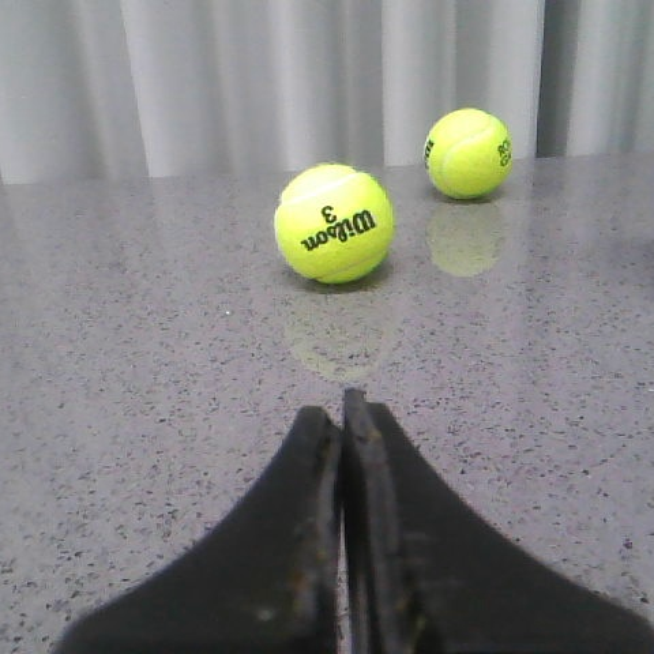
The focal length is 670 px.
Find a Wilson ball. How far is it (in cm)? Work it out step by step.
Position in the image: (334, 222)
Edges: (274, 224), (394, 224)
Span in pixels = 394 - 274 = 120 px
Actual span ≈ 6.6 cm
Distance from the camera = focal length × actual span / span in pixels = 670 × 6.6 / 120 = 36.9 cm
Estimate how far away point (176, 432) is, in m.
0.261
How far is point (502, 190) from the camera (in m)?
0.548
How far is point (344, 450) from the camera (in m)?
0.099
